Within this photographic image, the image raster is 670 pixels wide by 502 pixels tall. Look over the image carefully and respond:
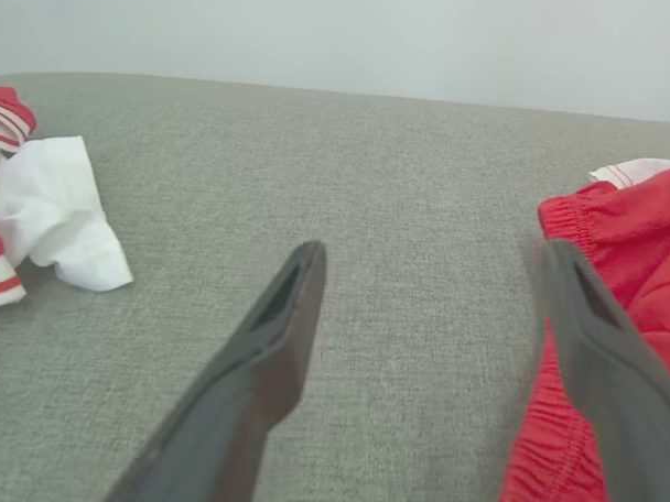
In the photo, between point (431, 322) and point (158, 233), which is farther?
point (158, 233)

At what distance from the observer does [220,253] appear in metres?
0.256

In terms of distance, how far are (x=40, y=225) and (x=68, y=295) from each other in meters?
0.033

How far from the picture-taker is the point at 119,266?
0.235 m

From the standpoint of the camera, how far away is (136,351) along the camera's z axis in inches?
8.47

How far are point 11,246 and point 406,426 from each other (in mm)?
164

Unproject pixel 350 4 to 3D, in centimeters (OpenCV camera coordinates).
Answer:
(1.7, -25.8, 55.5)

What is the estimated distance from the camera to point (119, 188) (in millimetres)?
301

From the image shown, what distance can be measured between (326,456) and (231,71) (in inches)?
20.25

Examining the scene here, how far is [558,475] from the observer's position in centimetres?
15.3

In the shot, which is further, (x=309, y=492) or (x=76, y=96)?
(x=76, y=96)

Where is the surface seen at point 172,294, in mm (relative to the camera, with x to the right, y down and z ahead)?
(-67, 18, 237)

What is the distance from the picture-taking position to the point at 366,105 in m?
0.410

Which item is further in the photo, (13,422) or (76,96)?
(76,96)

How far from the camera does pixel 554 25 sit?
53.9 cm

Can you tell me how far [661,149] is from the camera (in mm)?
359

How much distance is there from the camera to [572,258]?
9.3 centimetres

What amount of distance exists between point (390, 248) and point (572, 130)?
0.716ft

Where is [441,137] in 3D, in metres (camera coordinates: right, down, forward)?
(0.073, -0.079, 0.360)

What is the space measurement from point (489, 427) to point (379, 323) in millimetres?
62

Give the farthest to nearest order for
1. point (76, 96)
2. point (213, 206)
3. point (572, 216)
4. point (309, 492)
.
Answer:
point (76, 96), point (213, 206), point (572, 216), point (309, 492)

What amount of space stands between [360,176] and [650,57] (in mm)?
448

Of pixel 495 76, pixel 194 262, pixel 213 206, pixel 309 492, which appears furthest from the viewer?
pixel 495 76
